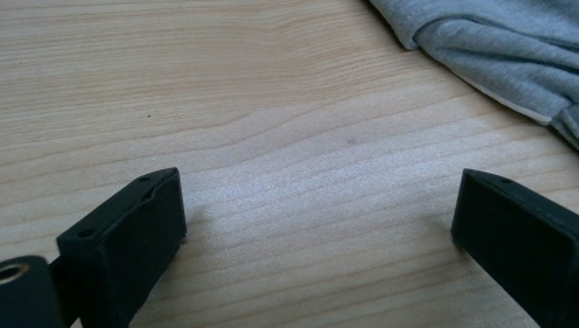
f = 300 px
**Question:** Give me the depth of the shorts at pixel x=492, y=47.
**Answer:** Depth: 11.7 centimeters.

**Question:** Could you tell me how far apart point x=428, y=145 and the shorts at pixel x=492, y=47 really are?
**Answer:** 4.8 centimeters or so.

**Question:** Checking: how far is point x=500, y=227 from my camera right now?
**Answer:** 7.1 centimeters.

